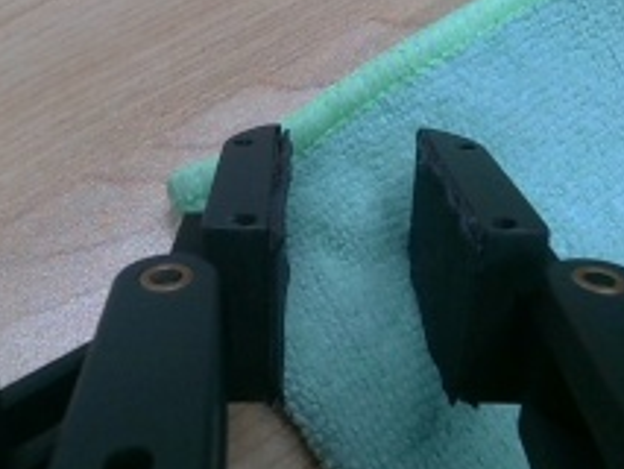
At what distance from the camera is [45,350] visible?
10.1 cm

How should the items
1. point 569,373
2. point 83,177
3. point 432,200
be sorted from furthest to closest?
point 83,177 → point 432,200 → point 569,373

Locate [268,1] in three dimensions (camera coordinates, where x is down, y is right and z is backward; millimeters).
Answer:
(-48, -9, -129)

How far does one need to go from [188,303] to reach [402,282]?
0.04 metres

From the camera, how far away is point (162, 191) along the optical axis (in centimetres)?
11.2

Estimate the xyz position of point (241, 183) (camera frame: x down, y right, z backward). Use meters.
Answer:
(-0.007, -0.009, -0.084)

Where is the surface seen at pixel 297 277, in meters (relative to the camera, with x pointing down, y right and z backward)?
(0.006, -0.002, -0.098)

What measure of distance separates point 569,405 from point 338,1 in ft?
0.31

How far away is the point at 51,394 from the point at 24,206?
0.05 meters

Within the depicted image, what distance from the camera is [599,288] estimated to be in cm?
7.1

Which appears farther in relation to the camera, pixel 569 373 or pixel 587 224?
pixel 587 224

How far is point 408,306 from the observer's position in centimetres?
9.8

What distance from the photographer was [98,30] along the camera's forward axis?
12.1 cm

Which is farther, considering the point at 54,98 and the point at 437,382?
the point at 54,98

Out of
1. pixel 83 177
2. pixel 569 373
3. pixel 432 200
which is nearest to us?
pixel 569 373

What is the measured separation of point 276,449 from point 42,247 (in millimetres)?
50

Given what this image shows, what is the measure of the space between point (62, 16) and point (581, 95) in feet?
0.33

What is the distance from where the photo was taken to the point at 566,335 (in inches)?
2.59

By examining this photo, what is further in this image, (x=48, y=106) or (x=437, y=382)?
(x=48, y=106)

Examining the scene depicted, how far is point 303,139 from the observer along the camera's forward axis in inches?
4.17

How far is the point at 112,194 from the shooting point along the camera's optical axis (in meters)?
0.11

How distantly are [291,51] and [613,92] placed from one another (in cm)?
6.3

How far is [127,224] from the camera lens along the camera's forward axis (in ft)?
0.36
